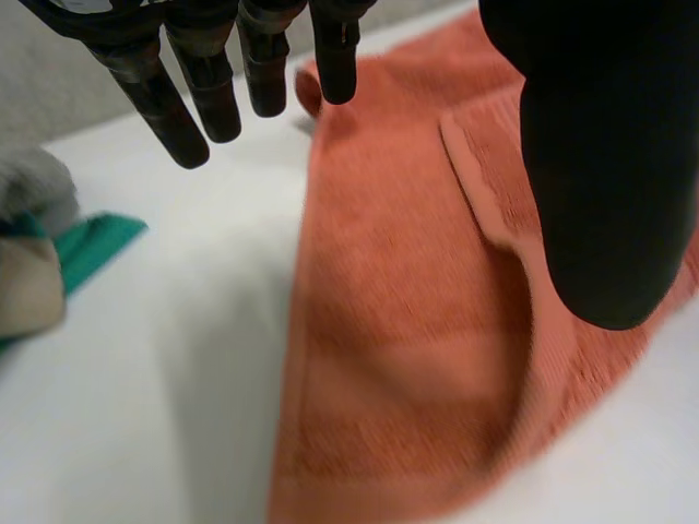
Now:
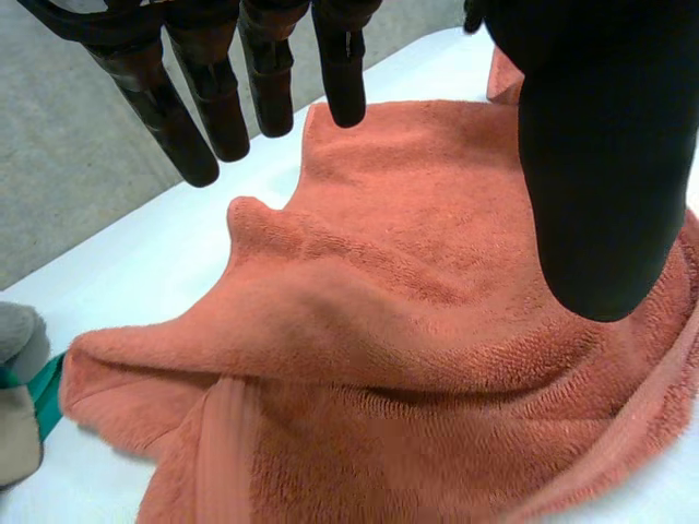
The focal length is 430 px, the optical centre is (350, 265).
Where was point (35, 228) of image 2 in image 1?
[73, 90]
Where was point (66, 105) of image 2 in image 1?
out of view
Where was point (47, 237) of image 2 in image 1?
[84, 103]
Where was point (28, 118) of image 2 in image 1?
out of view
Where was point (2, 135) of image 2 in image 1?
out of view
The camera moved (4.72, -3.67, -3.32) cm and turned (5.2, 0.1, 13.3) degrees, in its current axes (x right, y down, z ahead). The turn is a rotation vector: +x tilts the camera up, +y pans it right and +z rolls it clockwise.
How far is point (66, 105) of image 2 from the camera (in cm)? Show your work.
Same point in image 1: out of view, so can't triangulate
Estimated depth: about 58.2 cm
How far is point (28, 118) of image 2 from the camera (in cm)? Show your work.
Same point in image 1: out of view, so can't triangulate
Estimated depth: about 56.1 cm
